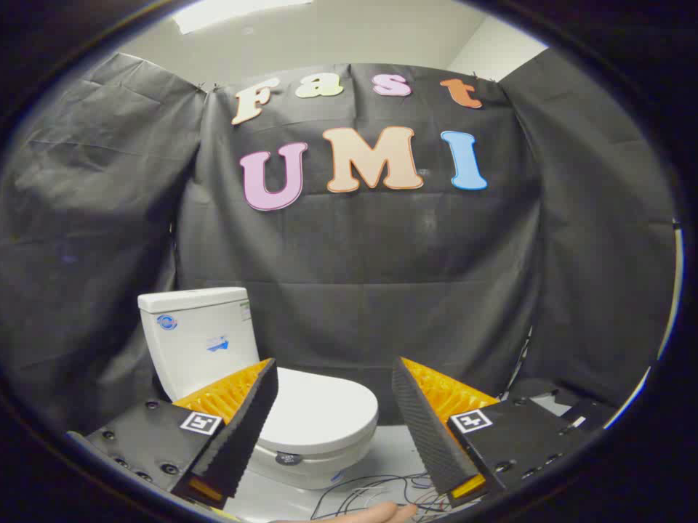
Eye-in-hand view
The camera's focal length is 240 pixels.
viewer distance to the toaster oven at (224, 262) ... Toaster oven not found.
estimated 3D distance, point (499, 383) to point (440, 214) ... 87.3 cm.
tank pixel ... (201, 334)
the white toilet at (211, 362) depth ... 49.0 cm.
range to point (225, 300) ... 60.9 cm.
